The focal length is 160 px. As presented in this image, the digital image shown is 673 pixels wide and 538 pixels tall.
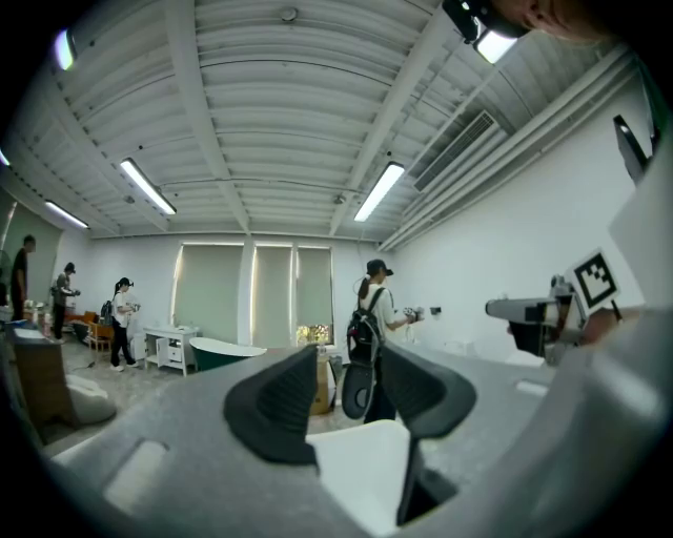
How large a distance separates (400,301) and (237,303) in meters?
3.334

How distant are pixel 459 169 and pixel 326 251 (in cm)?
274.4

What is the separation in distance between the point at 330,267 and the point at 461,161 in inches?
111.61

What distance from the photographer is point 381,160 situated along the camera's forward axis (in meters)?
1.699

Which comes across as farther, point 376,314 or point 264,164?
point 264,164

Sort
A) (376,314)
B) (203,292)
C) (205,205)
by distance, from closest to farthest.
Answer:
(376,314)
(205,205)
(203,292)

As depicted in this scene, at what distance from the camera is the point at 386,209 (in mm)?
2718

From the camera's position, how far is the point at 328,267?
10.915 ft

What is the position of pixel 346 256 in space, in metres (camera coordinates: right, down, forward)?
(0.043, -0.169, 3.457)

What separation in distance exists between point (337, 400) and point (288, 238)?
296.4cm

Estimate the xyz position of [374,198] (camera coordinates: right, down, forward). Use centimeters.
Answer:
(39.1, -86.1, 194.2)

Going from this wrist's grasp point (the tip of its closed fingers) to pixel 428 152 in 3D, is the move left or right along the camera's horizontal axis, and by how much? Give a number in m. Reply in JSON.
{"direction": "right", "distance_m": 0.998}

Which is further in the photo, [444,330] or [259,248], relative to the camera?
[259,248]

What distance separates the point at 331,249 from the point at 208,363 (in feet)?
9.780

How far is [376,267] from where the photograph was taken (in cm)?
139.1

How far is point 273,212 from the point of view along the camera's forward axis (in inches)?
101.68

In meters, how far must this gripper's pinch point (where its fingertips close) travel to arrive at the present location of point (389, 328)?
1.264

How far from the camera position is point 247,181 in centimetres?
157.4

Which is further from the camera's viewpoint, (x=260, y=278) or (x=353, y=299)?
(x=353, y=299)

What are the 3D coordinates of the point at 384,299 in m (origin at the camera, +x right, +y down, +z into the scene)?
(0.318, 0.284, 1.231)

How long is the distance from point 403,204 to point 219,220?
3407 mm

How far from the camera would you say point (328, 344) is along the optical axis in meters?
2.912

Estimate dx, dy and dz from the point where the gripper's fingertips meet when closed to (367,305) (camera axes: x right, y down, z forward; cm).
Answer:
(18.1, 28.1, 116.2)

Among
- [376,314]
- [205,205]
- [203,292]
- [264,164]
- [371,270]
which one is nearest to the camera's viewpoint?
[376,314]

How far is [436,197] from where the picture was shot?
6.451ft

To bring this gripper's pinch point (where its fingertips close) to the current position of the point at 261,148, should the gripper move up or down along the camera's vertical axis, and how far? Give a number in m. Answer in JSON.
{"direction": "up", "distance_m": 1.322}

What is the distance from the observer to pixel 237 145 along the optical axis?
128.4 cm
